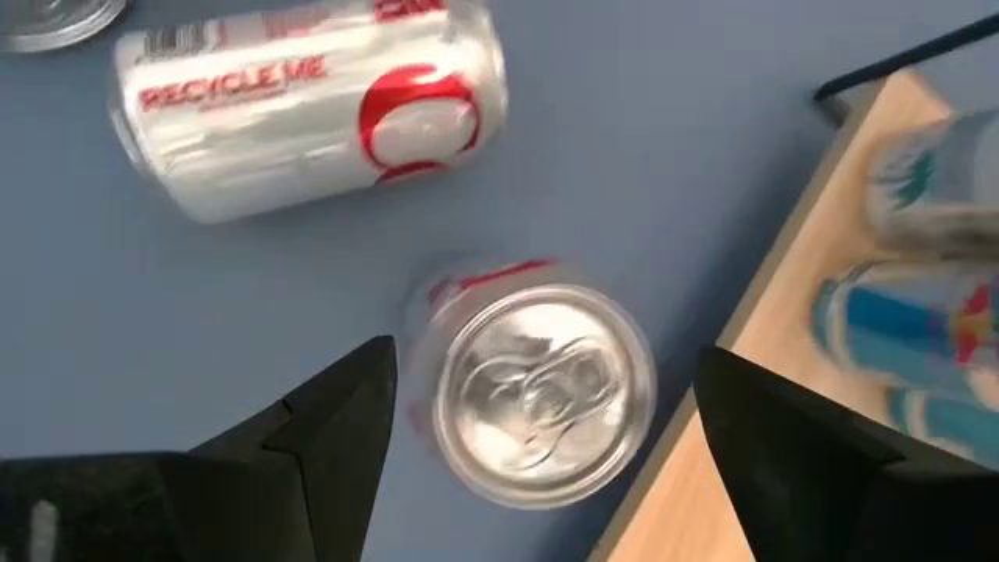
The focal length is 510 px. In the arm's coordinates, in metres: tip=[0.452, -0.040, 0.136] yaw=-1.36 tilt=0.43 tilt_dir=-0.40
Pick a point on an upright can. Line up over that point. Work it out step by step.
Upright can: at (537, 389)
Going straight down, the gripper lands at: (518, 353)
Gap right in the image: about 0.005 m
Gap up in the image: about -0.010 m
Image right, in the arm's axes = (cos(yaw), sin(yaw)) = (cos(-1.36), sin(-1.36)) = (0.209, -0.978)
Image up, in the arm's axes = (-sin(yaw), cos(yaw)) = (0.978, 0.209)
Move = gap right * image right + gap up * image up = 0.005 * (0.209, -0.978) + (-0.010) * (0.978, 0.209) = (-0.009, -0.007) m
Target = tip + move = (0.452, -0.040) + (-0.009, -0.007) = (0.443, -0.047) m
Length of the move = sqrt((-0.009)^2 + (-0.007)^2) = 0.011 m
Lined up to begin with (within 0.02 m)? 0.011 < 0.02, so yes
